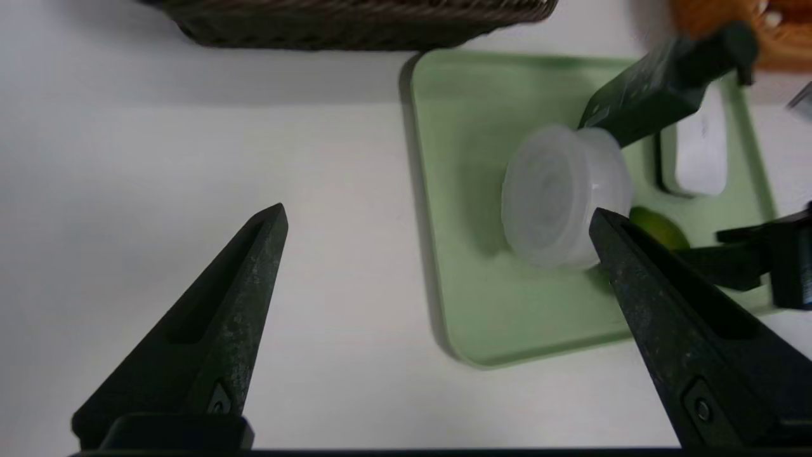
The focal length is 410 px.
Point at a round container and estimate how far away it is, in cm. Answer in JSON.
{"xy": [568, 178], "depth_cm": 27.1}
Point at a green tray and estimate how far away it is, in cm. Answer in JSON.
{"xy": [525, 313], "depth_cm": 33.7}
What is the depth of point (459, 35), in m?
0.32
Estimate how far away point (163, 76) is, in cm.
30.1
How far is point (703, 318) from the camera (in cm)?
8.6
